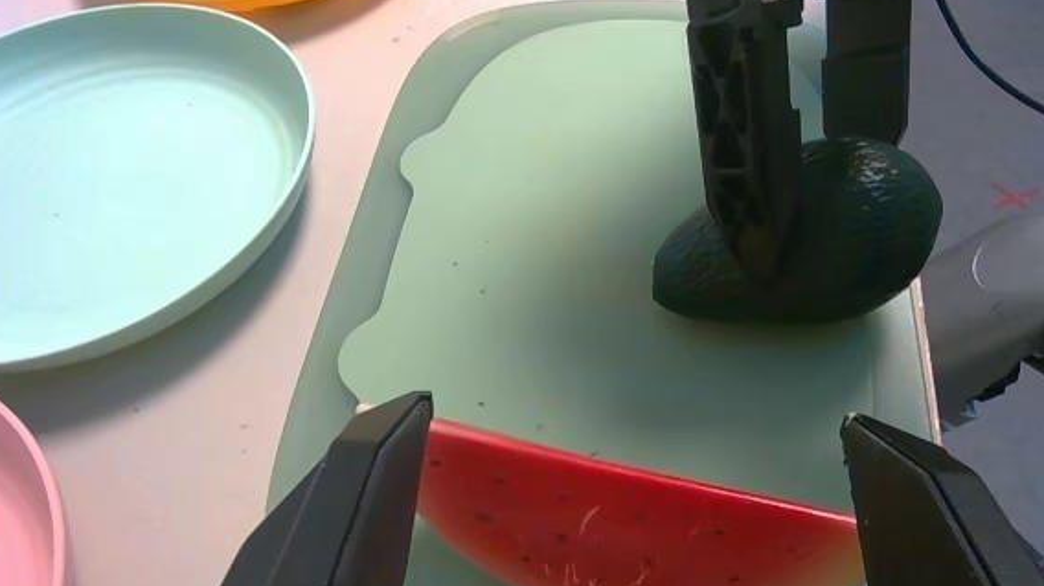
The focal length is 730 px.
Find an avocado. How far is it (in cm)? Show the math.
Pixel: (864, 226)
Edge pixels: (694, 317), (926, 172)
Apparent span = sqrt((926 - 694)^2 + (317 - 172)^2) = 274 px
Actual span ≈ 8.9 cm
Depth = focal length * actual span / apparent span = 730 * 8.9 / 274 = 23.7 cm
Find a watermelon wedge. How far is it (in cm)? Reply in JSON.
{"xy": [620, 544], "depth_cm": 16.5}
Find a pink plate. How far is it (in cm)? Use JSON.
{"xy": [28, 526], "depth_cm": 21.8}
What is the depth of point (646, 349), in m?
0.26
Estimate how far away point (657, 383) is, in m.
0.25
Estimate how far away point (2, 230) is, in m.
0.28
